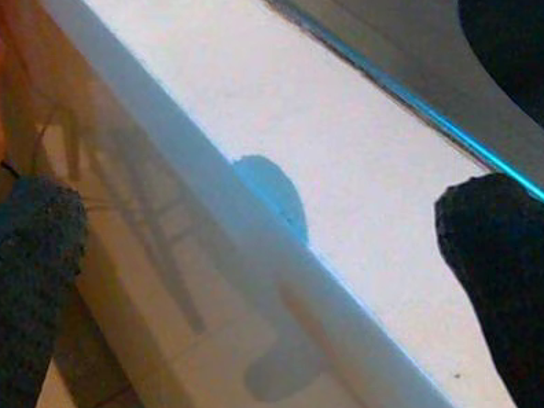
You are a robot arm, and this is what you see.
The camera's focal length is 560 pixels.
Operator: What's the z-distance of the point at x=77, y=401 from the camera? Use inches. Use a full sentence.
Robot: The camera is separated from the point at x=77, y=401 by 32.7 inches.
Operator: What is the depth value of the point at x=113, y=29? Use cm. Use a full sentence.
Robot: In this image, the depth of the point at x=113, y=29 is roughly 21.3 centimetres.
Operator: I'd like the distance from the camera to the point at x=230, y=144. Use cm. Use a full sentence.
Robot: The range from the camera to the point at x=230, y=144 is 17.9 centimetres.
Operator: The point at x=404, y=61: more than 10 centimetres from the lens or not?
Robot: Yes.
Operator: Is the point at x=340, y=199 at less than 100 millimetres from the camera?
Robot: No.
